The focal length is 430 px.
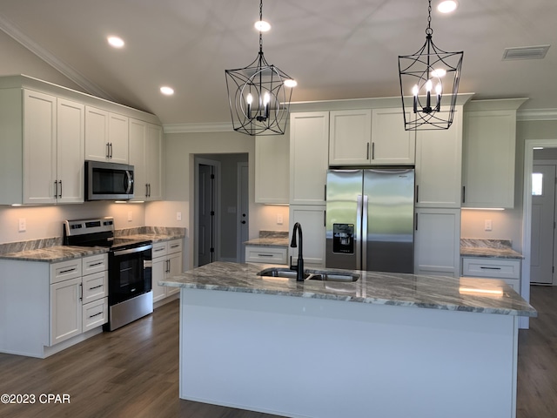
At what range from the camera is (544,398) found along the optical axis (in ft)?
10.0

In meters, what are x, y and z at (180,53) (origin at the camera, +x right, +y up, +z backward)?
(-0.97, 1.53, -4.20)

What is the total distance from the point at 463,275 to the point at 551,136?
188 centimetres

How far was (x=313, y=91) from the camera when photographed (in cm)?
475

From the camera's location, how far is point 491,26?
11.1 ft

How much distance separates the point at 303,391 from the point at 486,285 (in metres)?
1.34

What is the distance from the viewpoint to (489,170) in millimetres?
4465

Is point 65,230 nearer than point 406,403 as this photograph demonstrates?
No

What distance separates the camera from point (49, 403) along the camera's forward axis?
2.92 m

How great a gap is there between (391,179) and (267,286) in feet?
7.12

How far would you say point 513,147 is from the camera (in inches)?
174

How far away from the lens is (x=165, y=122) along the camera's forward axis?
579 cm

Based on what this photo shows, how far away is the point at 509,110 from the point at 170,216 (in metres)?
4.32

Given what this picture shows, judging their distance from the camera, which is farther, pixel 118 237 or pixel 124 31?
pixel 118 237

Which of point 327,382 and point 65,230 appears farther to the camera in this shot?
point 65,230

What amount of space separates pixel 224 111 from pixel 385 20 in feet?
8.22

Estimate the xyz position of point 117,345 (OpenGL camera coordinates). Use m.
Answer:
(-1.51, -1.28, -4.01)

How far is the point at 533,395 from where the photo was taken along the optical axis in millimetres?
3088

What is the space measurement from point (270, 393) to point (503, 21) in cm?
325

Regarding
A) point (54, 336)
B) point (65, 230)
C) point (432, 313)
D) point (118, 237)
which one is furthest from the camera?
point (118, 237)

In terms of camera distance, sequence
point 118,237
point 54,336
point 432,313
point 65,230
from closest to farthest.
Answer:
1. point 432,313
2. point 54,336
3. point 65,230
4. point 118,237

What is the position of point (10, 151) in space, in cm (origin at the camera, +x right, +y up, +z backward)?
(-237, 51, -377)

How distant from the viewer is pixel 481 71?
4.02m
